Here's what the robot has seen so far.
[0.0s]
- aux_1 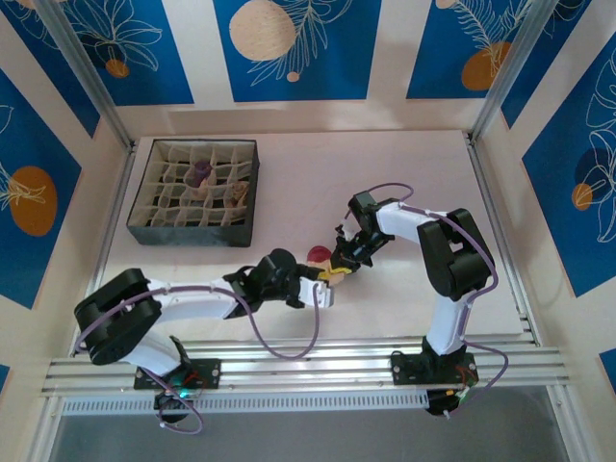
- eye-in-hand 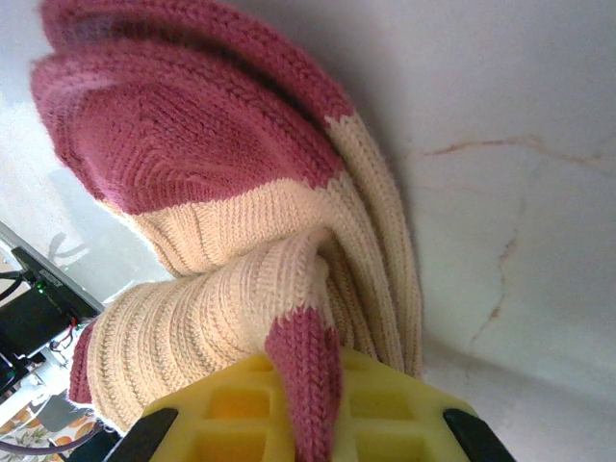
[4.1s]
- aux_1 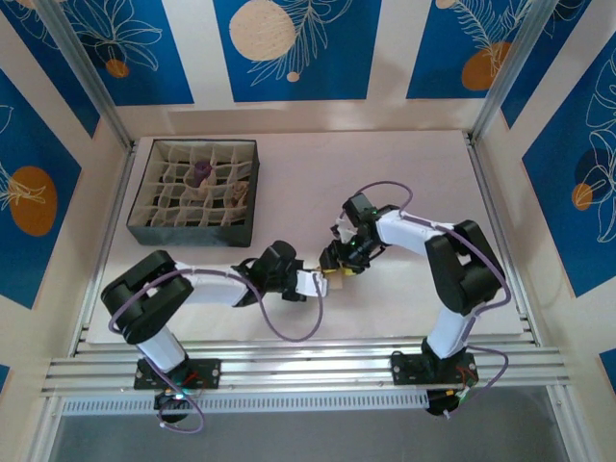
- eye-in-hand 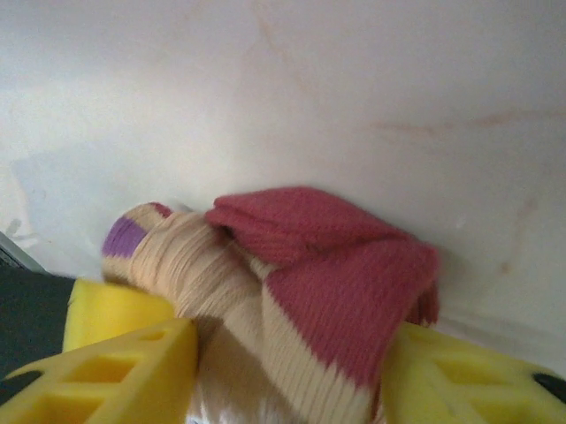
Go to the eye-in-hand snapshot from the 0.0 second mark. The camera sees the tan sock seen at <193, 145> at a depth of 2.8 inches.
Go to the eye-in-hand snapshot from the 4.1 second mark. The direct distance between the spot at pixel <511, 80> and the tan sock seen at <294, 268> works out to 2.4 inches.
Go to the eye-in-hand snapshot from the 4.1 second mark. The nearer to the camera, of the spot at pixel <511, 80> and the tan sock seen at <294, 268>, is the spot at pixel <511, 80>.
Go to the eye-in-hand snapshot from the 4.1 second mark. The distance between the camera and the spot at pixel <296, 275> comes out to 3.3 inches.
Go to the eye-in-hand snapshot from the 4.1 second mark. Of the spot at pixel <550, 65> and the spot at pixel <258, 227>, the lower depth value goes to the spot at pixel <550, 65>.
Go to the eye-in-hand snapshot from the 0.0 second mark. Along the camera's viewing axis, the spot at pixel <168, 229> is 3.8 inches out.
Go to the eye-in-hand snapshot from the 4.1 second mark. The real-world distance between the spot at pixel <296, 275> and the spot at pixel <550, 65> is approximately 2.5 inches.
